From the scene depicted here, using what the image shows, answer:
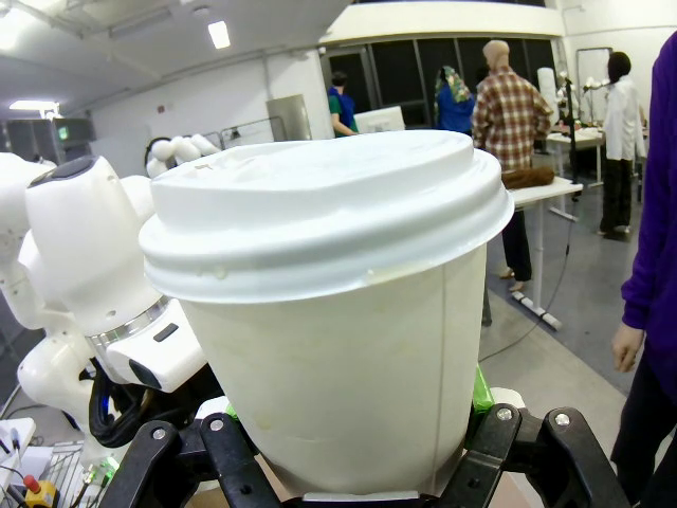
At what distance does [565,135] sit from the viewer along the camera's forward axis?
333.8 cm

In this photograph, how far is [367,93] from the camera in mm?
6022

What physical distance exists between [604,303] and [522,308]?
1.977ft

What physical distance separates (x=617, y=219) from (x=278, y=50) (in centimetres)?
543.8

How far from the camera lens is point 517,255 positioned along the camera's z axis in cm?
254.6

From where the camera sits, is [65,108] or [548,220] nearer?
[548,220]

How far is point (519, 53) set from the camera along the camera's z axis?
596.3 cm

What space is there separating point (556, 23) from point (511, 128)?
629.7 centimetres

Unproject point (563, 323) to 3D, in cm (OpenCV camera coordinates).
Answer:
(139.9, 37.5, 209.6)

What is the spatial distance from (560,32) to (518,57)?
1318 millimetres

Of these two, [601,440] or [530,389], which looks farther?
[530,389]

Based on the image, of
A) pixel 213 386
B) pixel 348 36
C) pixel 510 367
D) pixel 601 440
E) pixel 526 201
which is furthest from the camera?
pixel 348 36

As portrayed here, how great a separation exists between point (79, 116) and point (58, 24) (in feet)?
12.916

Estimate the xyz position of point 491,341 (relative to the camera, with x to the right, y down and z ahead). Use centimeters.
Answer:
(91.5, 46.8, 215.2)

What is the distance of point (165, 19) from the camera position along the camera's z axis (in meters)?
2.586

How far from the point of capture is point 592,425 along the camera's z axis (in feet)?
4.466

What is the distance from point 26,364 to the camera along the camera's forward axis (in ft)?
1.842

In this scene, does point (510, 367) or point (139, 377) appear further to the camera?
point (510, 367)

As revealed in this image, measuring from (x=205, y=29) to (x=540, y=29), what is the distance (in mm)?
6223

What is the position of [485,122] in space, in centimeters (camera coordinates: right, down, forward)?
(94.6, -90.7, 225.2)

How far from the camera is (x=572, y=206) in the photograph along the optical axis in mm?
3844

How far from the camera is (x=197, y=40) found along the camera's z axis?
12.598 feet

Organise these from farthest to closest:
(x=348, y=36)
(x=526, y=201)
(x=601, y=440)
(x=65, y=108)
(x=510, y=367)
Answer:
(x=348, y=36) > (x=65, y=108) > (x=510, y=367) > (x=526, y=201) > (x=601, y=440)
